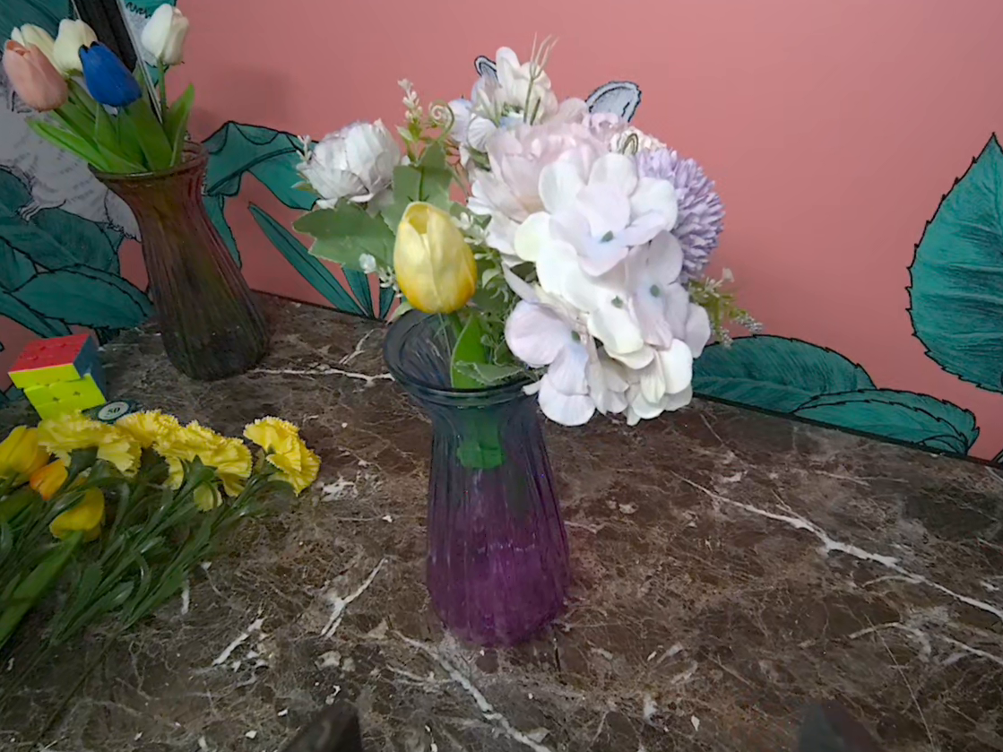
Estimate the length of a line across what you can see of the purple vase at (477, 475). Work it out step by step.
True size ≈ 7.6 cm
Edges: (428, 485), (550, 462)
Size in the image = √((550 - 428)² + (485 - 462)²) = 124 px
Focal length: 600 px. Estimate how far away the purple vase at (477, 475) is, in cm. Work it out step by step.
Depth = focal length · true size / size in the image = 600 · 7.6 / 124 = 36.8 cm
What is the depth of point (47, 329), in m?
0.701
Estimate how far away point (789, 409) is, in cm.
67.1
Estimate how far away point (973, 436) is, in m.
0.613
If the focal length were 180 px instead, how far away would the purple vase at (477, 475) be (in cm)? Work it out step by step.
Depth = focal length · true size / size in the image = 180 · 7.6 / 124 = 11.0 cm
